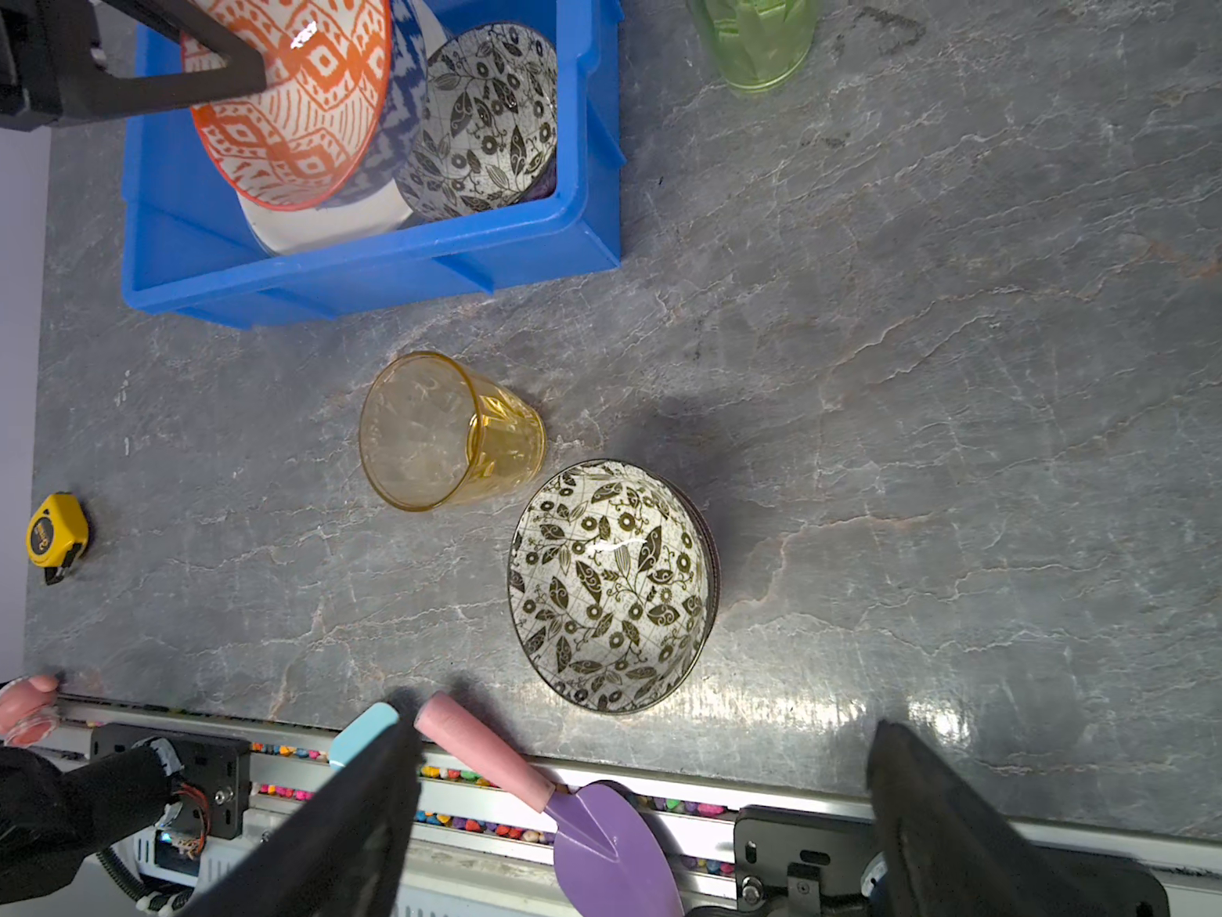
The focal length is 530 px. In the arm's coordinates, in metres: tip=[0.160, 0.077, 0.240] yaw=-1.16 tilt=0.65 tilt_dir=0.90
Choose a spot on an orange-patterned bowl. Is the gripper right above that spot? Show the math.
Orange-patterned bowl: pixel (287, 138)
Where the gripper would land: (767, 580)
Error right in the image ~ -0.211 m
Error up in the image ~ 0.210 m
Image right, in the arm's axes = (cos(yaw), sin(yaw)) = (cos(-1.16), sin(-1.16)) = (0.399, -0.917)
Image up, in the arm's axes = (-sin(yaw), cos(yaw)) = (0.917, 0.399)
Move = error right * image right + error up * image up = -0.211 * (0.399, -0.917) + 0.210 * (0.917, 0.399) = (0.108, 0.277) m
Target = tip + move = (0.160, 0.077) + (0.108, 0.277) = (0.268, 0.354) m
Distance to move = sqrt(0.108**2 + 0.277**2) = 0.297 m
Lined up (within 0.02 m)? 0.297 >= 0.02, so no
